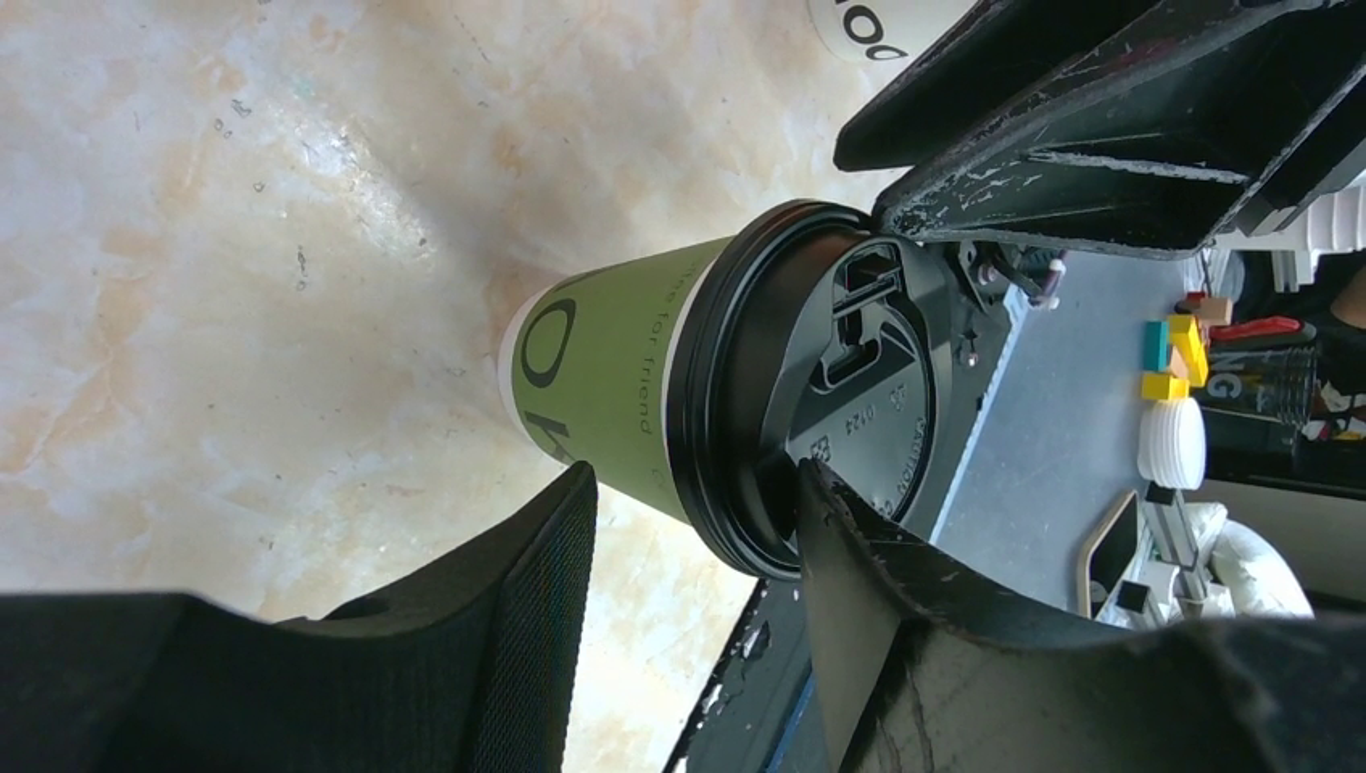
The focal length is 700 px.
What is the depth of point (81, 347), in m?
0.156
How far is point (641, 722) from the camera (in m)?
0.283
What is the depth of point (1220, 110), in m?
0.151
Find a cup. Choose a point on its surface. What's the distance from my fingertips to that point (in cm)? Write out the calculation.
Where the fingertips would meet: at (694, 477), depth ≈ 14.9 cm
Cup: at (724, 358), depth ≈ 14.1 cm
Forward = object depth - fingertip depth = 14.1 - 14.9 = -0.8 cm
Right of the fingertips ≈ 0.6 cm
Down from the fingertips ≈ -2.5 cm
Distance = sqrt(forward^2 + right^2 + down^2) = sqrt((-0.8)^2 + 0.6^2 + (-2.5)^2) = 2.7 cm
